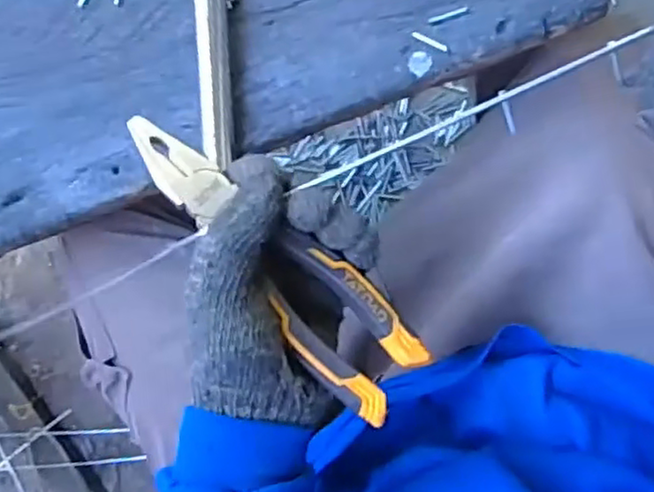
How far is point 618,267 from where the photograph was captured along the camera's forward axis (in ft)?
1.431

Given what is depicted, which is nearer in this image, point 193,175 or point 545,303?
point 193,175

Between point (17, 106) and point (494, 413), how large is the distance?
1.358ft

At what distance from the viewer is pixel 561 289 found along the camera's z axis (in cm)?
44.3

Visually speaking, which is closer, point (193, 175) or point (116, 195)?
point (193, 175)

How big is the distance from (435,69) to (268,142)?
0.129m

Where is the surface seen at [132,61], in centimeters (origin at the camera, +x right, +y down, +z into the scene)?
(-14.7, -13.9, 50.8)

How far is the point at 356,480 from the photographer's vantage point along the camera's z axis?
0.438 meters

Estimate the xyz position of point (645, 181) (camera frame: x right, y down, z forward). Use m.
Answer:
(0.218, -0.044, 0.461)

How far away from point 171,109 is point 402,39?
17.3 centimetres

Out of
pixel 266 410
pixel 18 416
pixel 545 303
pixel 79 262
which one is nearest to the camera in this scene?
pixel 266 410

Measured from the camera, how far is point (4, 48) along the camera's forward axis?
51.9cm

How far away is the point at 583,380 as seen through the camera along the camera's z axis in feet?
1.375

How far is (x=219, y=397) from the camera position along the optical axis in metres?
0.324

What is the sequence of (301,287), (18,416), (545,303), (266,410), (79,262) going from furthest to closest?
(18,416) → (79,262) → (545,303) → (301,287) → (266,410)

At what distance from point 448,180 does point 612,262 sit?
0.128 meters

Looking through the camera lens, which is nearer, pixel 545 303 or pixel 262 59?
pixel 545 303

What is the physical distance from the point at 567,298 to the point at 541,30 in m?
0.182

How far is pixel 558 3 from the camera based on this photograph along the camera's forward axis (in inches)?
17.96

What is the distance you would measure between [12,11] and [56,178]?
5.20 inches

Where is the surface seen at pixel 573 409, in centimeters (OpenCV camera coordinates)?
(14.9, 9.9, 40.8)

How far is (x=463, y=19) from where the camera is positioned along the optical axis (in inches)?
18.32

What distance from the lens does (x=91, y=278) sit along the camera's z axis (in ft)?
1.857
